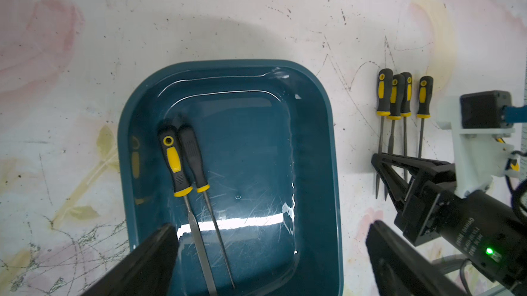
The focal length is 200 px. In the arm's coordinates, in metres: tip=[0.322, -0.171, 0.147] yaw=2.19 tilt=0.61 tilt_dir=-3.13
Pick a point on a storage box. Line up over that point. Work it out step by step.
Storage box: at (326, 144)
Spot straight below the gripper: (227, 173)
Offset right in the picture ≈ 0.082 m
Offset up in the picture ≈ 0.031 m
Picture right, in the arm's axes = (cos(yaw), sin(yaw)) = (cos(2.19), sin(2.19)) = (-0.580, 0.814)
Picture up, in the arm's axes = (-sin(yaw), cos(yaw)) = (-0.814, -0.580)
Move = offset right × picture right + offset up × picture up = 0.082 × (-0.580, 0.814) + 0.031 × (-0.814, -0.580) = (-0.073, 0.049) m
Goal = tip + move = (0.322, -0.171) + (-0.073, 0.049) = (0.249, -0.122) m
Distance to move = √((-0.073)² + 0.049²) = 0.088 m
Lined up before the move (within 0.02 m)? 0.088 ≥ 0.02, so no
